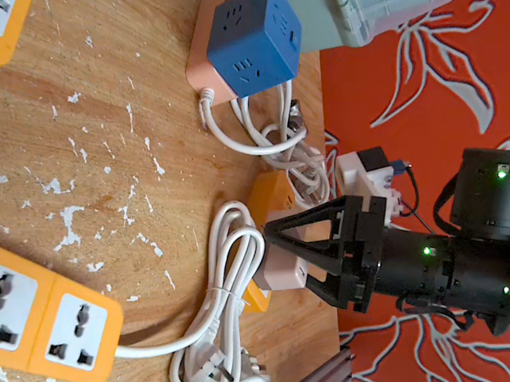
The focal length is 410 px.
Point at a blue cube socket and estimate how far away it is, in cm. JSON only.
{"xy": [255, 37], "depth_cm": 32.8}
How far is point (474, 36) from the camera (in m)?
0.63
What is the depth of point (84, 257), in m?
0.27
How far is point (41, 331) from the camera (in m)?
0.22
